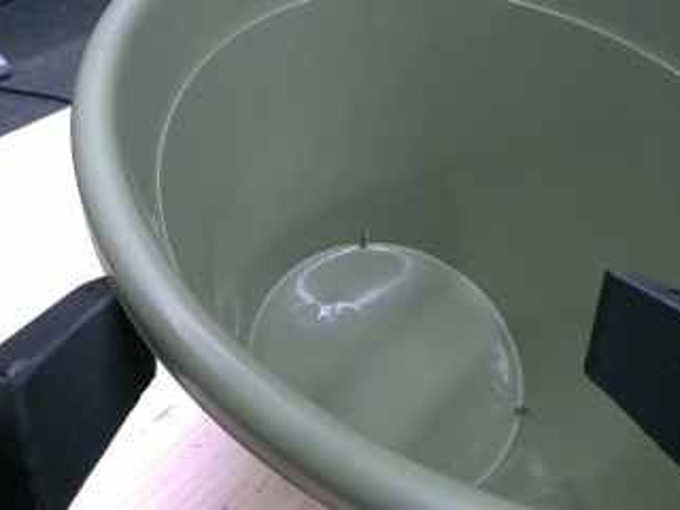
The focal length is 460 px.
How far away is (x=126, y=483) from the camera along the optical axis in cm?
22.7

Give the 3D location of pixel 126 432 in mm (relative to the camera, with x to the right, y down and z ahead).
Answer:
(-113, 94, 239)

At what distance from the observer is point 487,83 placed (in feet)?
0.599

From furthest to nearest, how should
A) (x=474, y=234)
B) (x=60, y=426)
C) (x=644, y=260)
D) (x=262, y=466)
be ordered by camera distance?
1. (x=262, y=466)
2. (x=474, y=234)
3. (x=644, y=260)
4. (x=60, y=426)

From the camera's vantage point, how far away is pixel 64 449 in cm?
6.2

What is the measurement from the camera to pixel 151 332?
0.068 meters

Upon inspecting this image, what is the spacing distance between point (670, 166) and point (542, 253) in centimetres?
5.3

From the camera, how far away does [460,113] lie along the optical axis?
0.618 feet

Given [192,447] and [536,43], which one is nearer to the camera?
[536,43]

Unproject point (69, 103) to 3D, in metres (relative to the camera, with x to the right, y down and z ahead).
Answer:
(-0.806, -0.452, 1.344)

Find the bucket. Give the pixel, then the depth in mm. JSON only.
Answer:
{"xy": [389, 213], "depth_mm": 204}

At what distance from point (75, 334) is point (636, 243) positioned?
0.184 m

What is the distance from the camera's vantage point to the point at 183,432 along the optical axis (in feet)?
0.799

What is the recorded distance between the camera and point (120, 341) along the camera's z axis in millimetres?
74

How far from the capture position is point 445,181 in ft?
0.653

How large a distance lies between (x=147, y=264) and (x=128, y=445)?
207 millimetres

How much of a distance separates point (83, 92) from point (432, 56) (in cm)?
13.2

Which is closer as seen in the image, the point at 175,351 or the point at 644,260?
the point at 175,351
